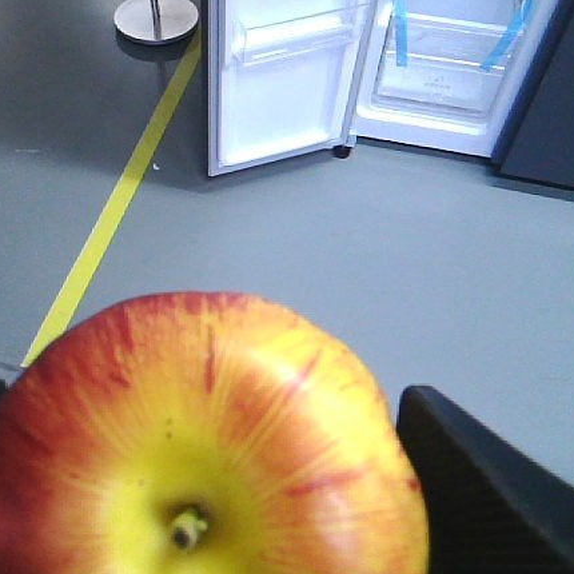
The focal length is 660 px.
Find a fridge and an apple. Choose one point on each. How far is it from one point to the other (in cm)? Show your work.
Fridge: at (329, 56), depth ≈ 147.1 cm
Apple: at (195, 450), depth ≈ 9.4 cm
Gap across the image ≈ 56.4 cm
Depth gap = 147.1 - 9.4 = 137.7 cm
Distance = √(gap across the image² + depth gap²) = √(56.4² + 137.7²) = 148.8 cm
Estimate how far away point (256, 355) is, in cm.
9.8
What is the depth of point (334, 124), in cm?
165.4
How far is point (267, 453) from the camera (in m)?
0.09
